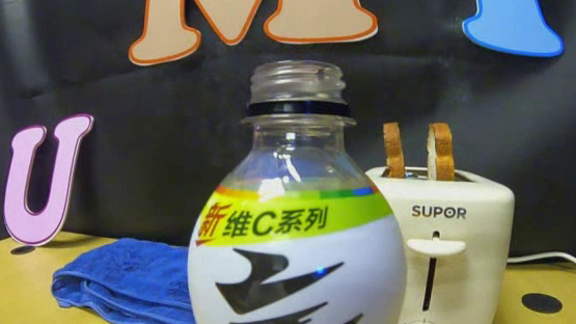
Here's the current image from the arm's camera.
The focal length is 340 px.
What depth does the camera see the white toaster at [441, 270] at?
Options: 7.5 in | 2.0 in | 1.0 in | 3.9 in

7.5 in

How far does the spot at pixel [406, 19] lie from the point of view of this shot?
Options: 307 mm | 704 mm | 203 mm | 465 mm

465 mm

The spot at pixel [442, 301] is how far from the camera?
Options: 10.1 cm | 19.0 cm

19.0 cm

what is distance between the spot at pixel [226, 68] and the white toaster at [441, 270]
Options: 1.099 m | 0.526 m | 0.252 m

0.526 m

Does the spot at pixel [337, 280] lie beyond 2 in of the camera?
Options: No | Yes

Yes

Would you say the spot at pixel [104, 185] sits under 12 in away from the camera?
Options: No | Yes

No

